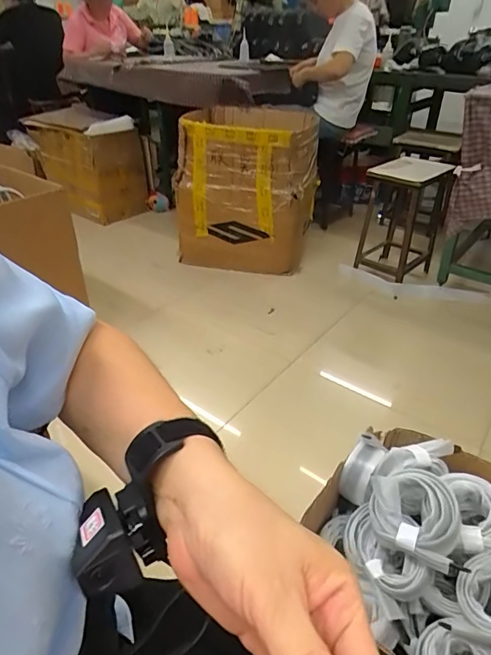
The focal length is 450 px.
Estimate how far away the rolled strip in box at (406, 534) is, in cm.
63.8
